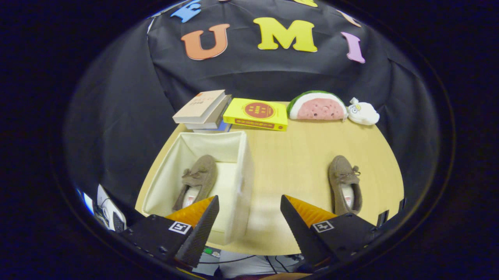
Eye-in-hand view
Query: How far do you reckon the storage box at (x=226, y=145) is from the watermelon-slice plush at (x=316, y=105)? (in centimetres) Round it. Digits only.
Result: 43
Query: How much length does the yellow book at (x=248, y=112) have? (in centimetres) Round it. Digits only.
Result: 26
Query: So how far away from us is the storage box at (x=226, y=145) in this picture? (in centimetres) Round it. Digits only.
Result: 31
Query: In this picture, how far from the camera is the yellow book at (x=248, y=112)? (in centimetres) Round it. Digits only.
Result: 52
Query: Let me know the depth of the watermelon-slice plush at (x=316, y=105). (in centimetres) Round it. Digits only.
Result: 48
